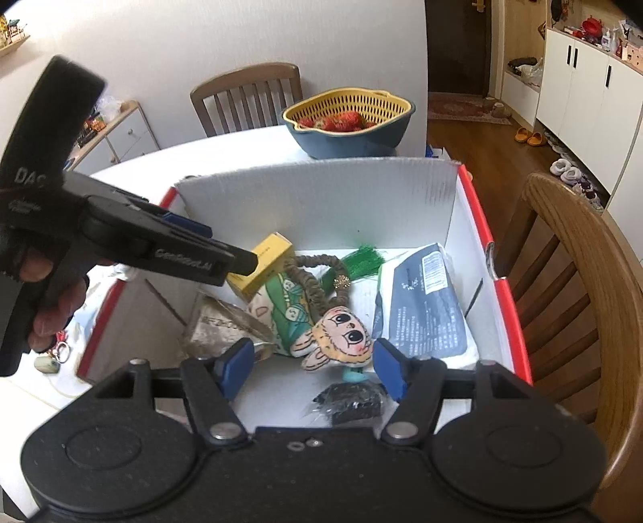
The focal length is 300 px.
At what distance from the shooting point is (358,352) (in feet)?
0.665

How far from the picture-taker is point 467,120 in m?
2.012

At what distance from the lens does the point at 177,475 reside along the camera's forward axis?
4.0cm

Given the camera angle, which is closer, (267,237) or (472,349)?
(472,349)

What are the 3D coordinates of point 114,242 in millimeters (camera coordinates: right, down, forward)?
(-88, -14, 109)

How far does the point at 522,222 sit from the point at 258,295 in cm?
44.0

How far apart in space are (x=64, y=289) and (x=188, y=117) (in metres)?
1.337

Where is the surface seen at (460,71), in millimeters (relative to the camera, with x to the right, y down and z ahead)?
(1362, -1913, 2095)

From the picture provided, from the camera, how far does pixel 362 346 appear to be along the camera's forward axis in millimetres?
205

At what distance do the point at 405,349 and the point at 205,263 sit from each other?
14.2 cm

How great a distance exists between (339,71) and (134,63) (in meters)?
0.920

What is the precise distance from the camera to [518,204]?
1.346 ft

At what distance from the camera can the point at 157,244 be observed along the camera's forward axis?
0.125 m

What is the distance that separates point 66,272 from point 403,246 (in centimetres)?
29.9

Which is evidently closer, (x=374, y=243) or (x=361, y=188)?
(x=361, y=188)

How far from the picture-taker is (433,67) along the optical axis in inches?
82.80

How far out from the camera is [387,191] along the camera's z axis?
0.260 metres

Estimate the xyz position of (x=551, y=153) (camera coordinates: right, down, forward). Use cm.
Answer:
(183.0, -93.7, 163.4)

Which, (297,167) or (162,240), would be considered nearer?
(162,240)

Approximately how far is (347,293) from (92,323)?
34.2 centimetres

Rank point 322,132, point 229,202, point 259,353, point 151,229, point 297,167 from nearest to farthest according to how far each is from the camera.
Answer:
point 151,229
point 259,353
point 297,167
point 229,202
point 322,132

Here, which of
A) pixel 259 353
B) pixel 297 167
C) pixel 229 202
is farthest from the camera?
pixel 229 202

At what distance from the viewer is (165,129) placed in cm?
119.8
